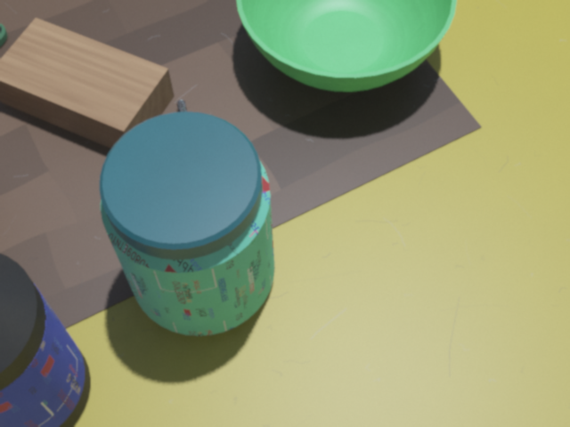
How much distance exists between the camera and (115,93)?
51.3 cm

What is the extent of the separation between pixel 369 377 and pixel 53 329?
0.17 m

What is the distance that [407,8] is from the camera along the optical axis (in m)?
0.56

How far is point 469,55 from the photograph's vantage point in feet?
1.84

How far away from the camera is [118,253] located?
39.8 centimetres

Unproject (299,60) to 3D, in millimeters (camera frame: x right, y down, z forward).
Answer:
(10, -106, 555)

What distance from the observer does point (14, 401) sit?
1.217ft

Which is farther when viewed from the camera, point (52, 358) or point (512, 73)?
point (512, 73)

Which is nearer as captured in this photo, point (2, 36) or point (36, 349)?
point (36, 349)

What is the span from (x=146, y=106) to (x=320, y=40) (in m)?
0.13

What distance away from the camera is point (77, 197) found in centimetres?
50.9

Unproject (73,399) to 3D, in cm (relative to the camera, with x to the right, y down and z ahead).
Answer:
(-11.1, 9.8, 42.3)

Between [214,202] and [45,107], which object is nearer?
[214,202]

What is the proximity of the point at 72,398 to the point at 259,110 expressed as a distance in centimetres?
22.5

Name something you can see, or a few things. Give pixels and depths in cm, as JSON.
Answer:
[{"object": "block", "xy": [81, 83], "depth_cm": 51.8}]

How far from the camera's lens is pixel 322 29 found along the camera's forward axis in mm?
570

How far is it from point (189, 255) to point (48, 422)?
0.12 meters

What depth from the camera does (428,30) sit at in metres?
0.54
